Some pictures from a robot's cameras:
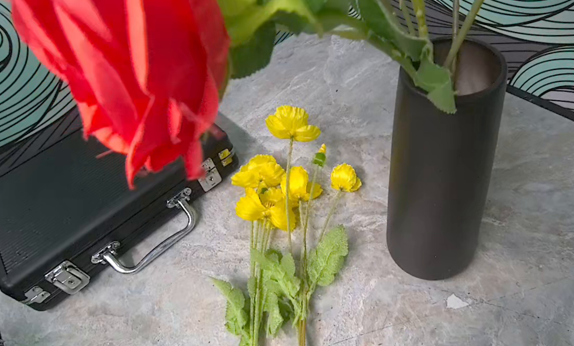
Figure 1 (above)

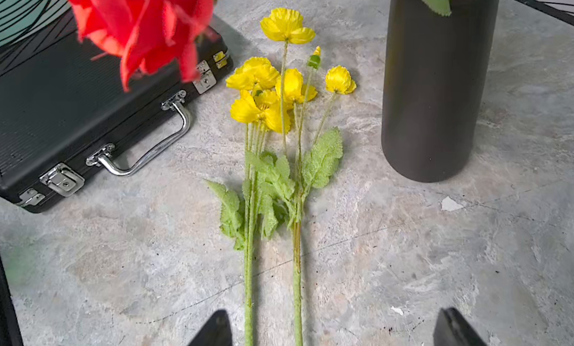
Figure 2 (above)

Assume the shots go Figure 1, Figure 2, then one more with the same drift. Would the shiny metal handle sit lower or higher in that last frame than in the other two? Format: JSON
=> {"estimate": "higher"}
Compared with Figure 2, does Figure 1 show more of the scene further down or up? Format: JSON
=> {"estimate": "up"}
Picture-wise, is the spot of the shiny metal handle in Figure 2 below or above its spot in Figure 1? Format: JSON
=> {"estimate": "above"}
